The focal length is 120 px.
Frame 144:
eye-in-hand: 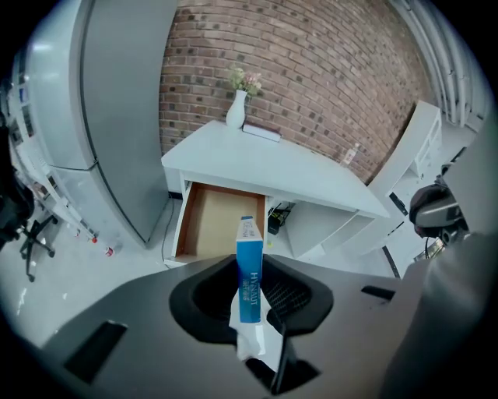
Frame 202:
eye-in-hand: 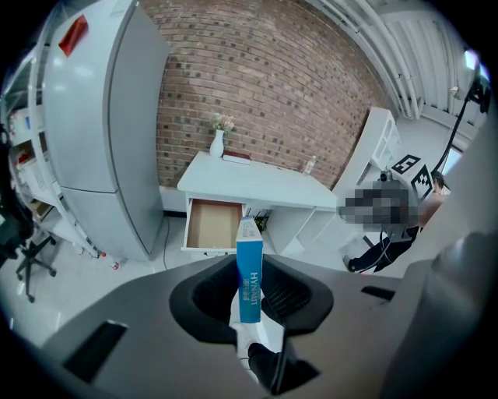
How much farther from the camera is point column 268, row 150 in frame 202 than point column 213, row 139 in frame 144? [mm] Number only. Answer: 675
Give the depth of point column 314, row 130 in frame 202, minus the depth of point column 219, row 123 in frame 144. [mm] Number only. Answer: 418
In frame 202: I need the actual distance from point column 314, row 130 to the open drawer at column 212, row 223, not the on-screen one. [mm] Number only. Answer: 1342
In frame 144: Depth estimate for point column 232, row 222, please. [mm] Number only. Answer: 510
